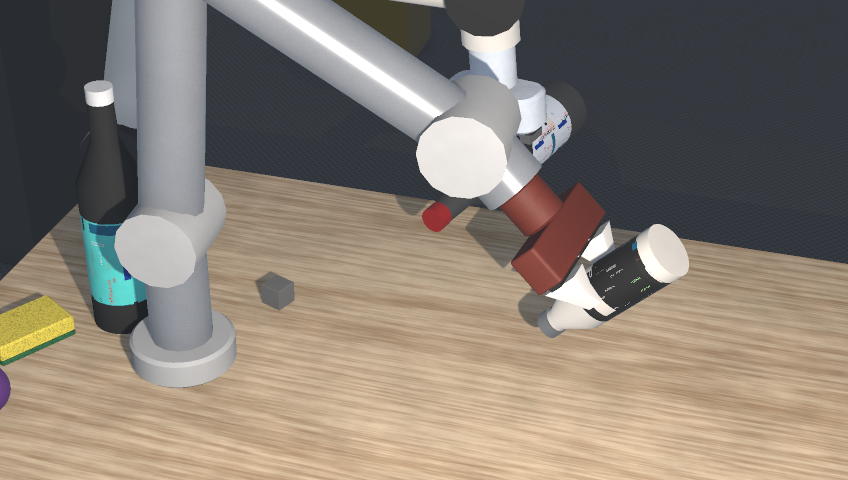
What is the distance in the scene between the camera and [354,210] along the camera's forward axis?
5.934 ft

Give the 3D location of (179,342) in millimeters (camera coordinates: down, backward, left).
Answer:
(113, -1469, 269)

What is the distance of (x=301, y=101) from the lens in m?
4.226

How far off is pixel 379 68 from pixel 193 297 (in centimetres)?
35.2

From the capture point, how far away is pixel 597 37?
469.3 centimetres

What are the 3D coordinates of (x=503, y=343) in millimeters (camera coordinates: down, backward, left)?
(121, -1556, -93)

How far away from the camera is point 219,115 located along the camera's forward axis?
4134 millimetres

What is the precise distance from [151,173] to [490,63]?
0.418m

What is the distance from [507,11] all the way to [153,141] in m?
0.417

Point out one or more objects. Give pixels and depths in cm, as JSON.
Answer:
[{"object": "sponge", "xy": [33, 328], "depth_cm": 152.3}]

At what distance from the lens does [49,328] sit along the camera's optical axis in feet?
5.012

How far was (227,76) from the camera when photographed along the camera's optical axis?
172.27 inches

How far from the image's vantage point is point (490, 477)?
1360mm

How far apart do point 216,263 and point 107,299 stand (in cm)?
19.0

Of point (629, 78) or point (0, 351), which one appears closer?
point (0, 351)

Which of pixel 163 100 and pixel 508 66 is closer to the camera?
pixel 163 100

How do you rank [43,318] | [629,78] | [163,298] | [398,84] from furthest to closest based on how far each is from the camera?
1. [629,78]
2. [43,318]
3. [163,298]
4. [398,84]

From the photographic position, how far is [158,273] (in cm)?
140.4
